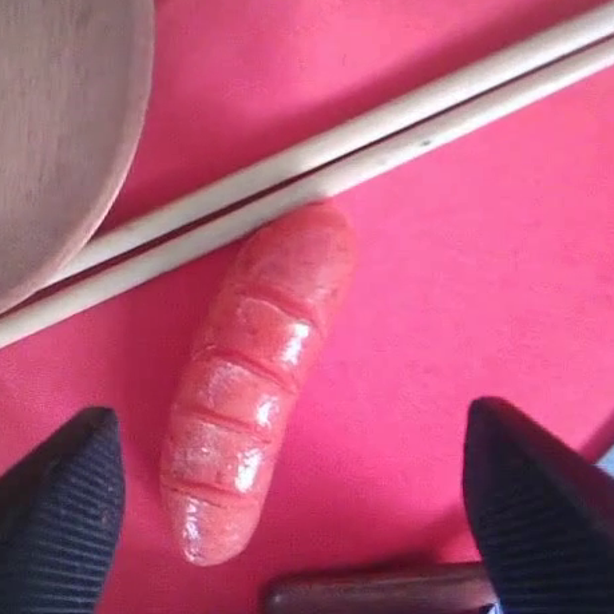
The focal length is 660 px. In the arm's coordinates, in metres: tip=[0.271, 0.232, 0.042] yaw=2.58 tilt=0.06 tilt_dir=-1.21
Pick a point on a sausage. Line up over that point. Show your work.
Sausage: pixel (246, 373)
Going straight down, the gripper lands at: (295, 369)
Error right in the image ≈ -0.012 m
Error up in the image ≈ 0.000 m
Image right, in the arm's axes = (cos(yaw), sin(yaw)) = (cos(2.58), sin(2.58)) = (-0.846, 0.533)
Image up, in the arm's axes = (-sin(yaw), cos(yaw)) = (-0.533, -0.846)
Move = error right × image right + error up × image up = -0.012 × (-0.846, 0.533) + 0.000 × (-0.533, -0.846) = (0.010, -0.006) m
Goal = tip + move = (0.271, 0.232) + (0.010, -0.006) = (0.281, 0.226) m
Length of the move = √(0.010² + (-0.006)²) = 0.012 m
Lined up to begin with (within 0.02 m)? 0.012 < 0.02, so yes
